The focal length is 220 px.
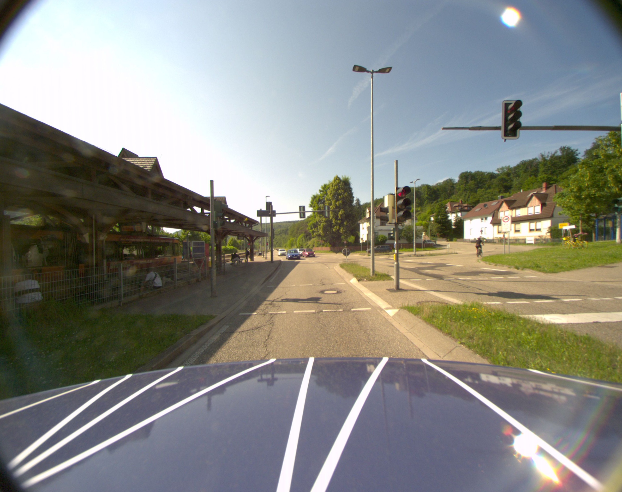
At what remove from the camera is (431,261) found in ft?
70.1

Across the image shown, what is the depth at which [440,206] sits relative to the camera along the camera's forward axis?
2804 inches

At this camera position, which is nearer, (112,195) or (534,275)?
(112,195)

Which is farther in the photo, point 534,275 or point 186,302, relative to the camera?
point 534,275

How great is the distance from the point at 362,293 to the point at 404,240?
4433 cm

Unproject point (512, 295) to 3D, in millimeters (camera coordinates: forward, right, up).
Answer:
(7223, 6627, -1538)

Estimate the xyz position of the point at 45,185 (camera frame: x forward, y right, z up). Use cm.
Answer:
(437, -534, 125)

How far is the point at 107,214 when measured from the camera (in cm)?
693

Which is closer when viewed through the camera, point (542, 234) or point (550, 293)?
point (550, 293)

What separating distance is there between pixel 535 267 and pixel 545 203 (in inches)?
1717

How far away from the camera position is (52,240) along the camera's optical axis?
12.6 meters

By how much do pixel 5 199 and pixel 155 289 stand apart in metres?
4.22

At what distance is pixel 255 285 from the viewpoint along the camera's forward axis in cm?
984

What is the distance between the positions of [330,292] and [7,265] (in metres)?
7.83

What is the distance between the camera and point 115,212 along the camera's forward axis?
667 centimetres

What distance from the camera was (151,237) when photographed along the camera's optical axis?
2085cm

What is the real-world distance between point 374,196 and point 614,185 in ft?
59.0

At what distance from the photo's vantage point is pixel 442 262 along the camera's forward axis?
19795 mm

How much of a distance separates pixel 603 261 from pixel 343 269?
13.9 m

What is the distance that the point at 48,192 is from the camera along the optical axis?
4.36 meters

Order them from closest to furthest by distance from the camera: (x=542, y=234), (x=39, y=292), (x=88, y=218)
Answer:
(x=39, y=292) < (x=88, y=218) < (x=542, y=234)

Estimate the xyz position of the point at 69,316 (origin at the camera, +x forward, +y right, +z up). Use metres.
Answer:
(4.81, -5.35, -1.49)

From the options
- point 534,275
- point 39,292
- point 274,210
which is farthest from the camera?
point 274,210
